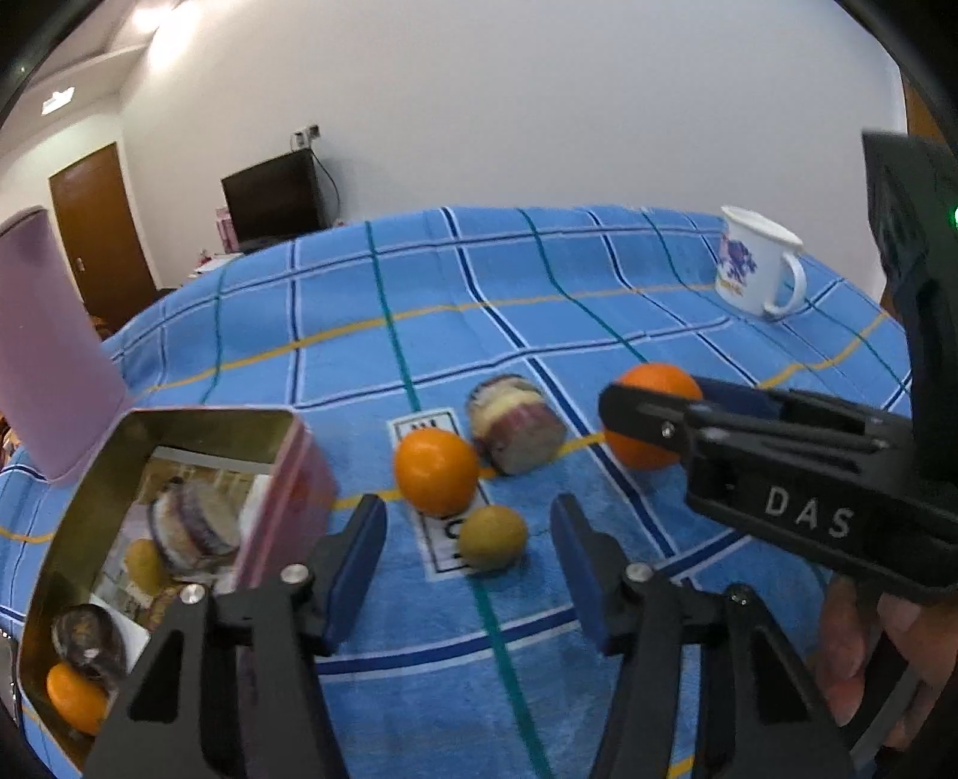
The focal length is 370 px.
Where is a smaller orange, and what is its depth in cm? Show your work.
Location: (437, 472)
Endpoints: (393, 458), (477, 487)
Size in the image = √((477 - 393)² + (487 - 458)²) = 89 px
Real size ≈ 3.7 cm
Distance from the camera = focal length × real size / size in the image = 370 × 3.7 / 89 = 15.4 cm
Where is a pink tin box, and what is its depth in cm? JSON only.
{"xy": [282, 480], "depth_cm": 12.2}
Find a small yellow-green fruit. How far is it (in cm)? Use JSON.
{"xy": [491, 537], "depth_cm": 12.9}
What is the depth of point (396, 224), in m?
0.315
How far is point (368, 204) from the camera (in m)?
1.419
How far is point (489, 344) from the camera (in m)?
0.247
